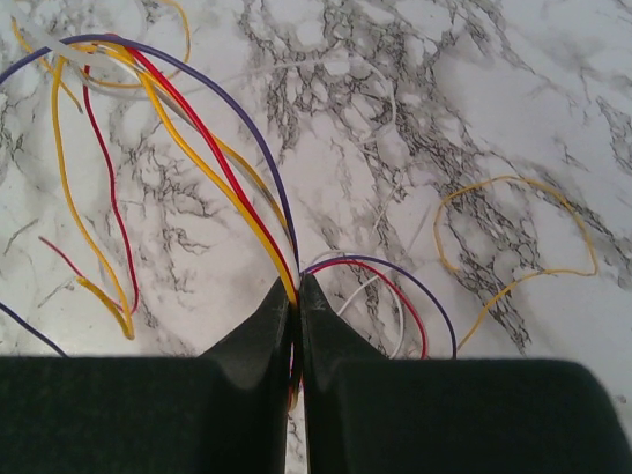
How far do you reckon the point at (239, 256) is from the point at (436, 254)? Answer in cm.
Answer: approx. 12.8 centimetres
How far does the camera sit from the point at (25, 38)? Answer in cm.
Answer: approx. 39.0 centimetres
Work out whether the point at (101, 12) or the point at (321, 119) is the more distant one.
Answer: the point at (101, 12)
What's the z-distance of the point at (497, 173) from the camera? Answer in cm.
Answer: approx. 32.4 centimetres
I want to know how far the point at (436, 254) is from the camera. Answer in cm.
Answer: approx. 29.7 centimetres
